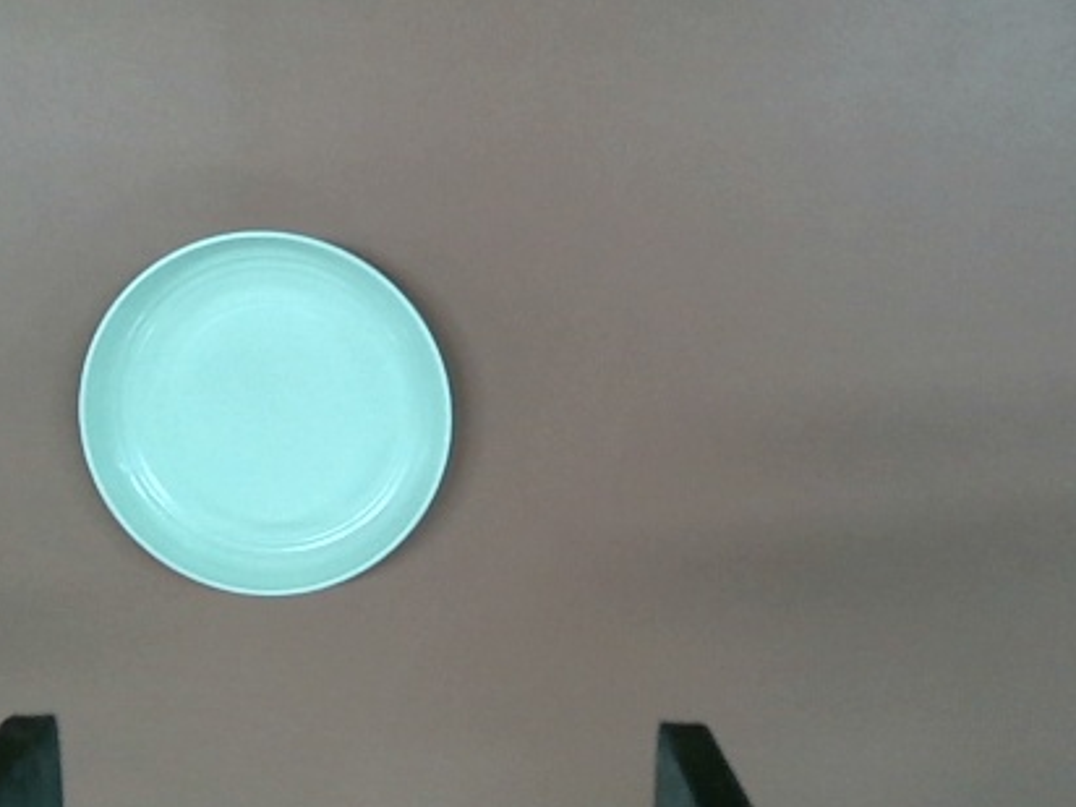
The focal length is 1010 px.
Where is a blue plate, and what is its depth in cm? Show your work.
Pixel: (262, 385)
Endpoints: (82, 413), (450, 413)
Span in pixels = 450 - 82 = 368 px
Physical span ≈ 19.7 cm
Distance from the camera = focal length * physical span / span in pixels = 1010 * 19.7 / 368 = 54.1 cm
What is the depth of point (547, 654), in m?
0.586
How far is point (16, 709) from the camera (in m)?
0.599
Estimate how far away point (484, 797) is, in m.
0.602
